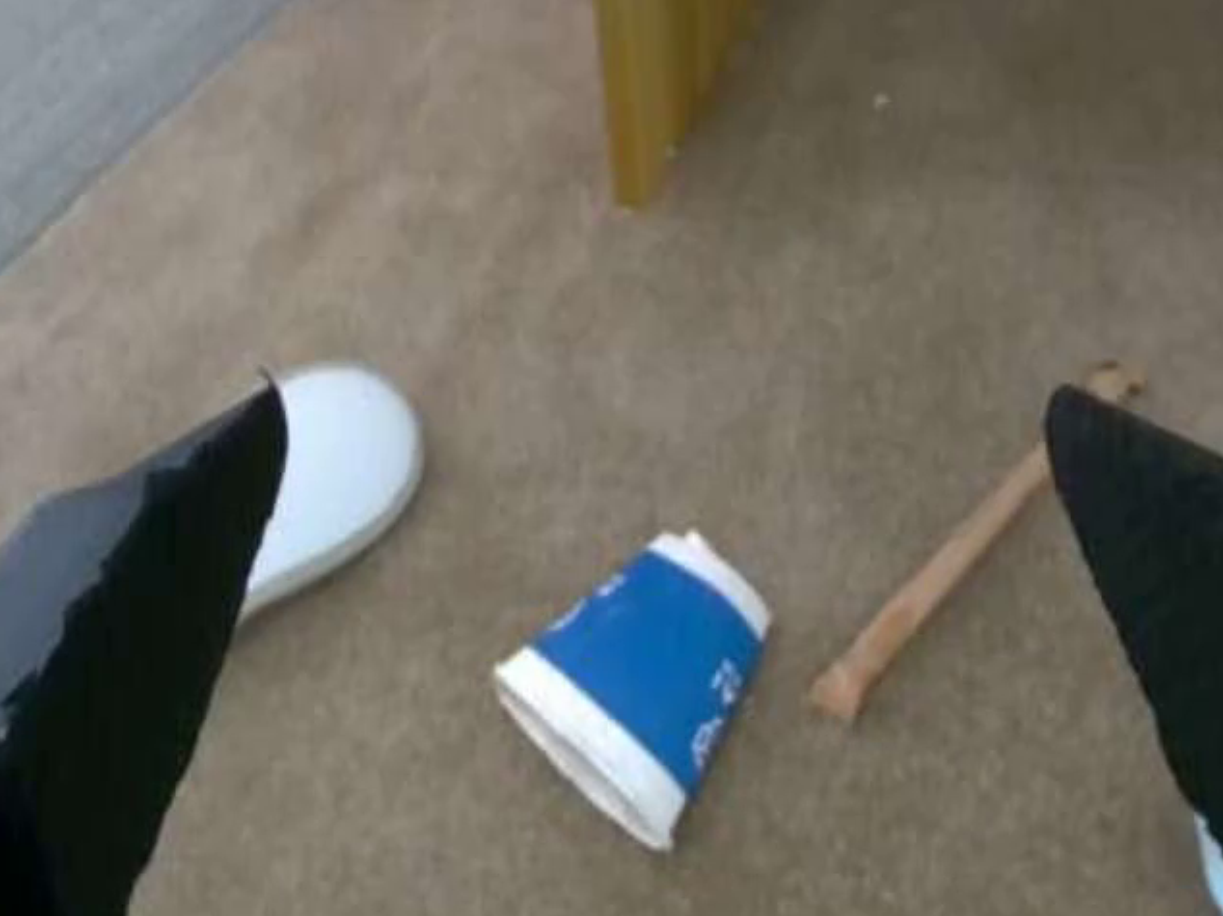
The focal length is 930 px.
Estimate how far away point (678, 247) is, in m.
0.691
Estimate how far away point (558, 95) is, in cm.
86.6
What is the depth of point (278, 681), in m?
0.509
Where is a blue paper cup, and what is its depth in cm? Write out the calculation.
Position in the image: (639, 679)
Edge pixels: (579, 603), (720, 744)
Size in pixels = √((720 - 579)² + (744 - 603)²) = 199 px
Actual size ≈ 9.2 cm
Distance from the camera = focal length × actual size / size in pixels = 930 × 9.2 / 199 = 43.0 cm
